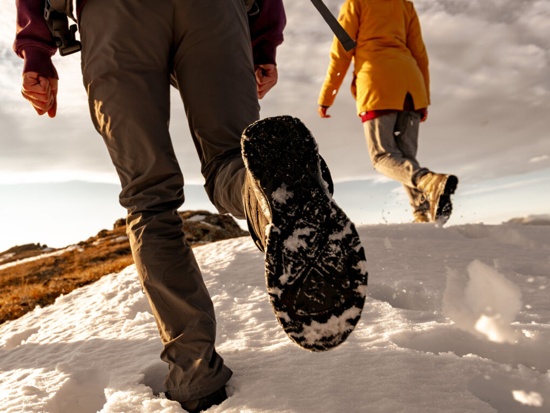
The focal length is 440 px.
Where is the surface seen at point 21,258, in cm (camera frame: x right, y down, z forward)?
(-1162, 236, 1820)

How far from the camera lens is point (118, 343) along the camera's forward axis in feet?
8.02

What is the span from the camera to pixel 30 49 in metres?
1.65

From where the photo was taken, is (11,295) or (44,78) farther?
(11,295)

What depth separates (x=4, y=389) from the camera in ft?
6.47

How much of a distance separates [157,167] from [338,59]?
389cm

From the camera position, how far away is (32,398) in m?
1.82

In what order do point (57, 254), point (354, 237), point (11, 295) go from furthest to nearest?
point (57, 254) > point (11, 295) > point (354, 237)

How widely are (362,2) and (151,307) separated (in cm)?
483

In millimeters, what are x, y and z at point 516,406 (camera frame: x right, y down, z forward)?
(649, 562, 1417)

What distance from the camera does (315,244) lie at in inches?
47.2

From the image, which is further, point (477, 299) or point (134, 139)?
point (477, 299)

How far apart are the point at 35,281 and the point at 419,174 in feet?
19.0

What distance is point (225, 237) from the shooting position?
10814mm

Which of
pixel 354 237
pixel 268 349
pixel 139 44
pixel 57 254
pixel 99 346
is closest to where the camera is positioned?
pixel 354 237

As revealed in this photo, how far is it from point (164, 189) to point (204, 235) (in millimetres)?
8142

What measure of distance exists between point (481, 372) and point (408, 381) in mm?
232

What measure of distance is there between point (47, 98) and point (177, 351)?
1.20m

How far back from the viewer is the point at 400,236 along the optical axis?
4.03 meters

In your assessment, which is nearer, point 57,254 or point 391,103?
point 391,103

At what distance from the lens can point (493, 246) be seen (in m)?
3.91

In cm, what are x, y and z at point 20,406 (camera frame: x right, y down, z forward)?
(-112, 88, 174)

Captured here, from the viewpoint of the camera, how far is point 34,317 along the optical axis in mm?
3507
